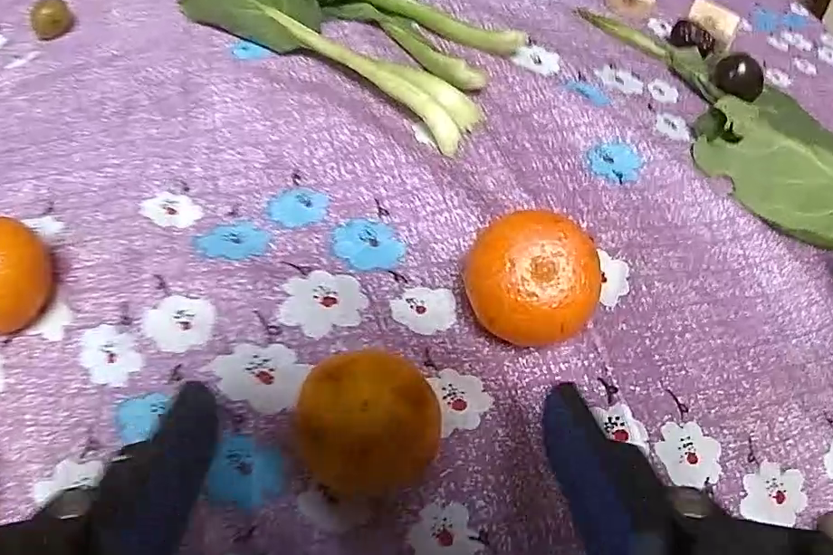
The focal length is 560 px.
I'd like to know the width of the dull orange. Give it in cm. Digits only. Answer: 3.2
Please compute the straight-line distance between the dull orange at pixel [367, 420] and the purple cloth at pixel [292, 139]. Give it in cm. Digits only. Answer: 11.8
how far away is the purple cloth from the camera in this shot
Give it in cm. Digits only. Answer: 19.7
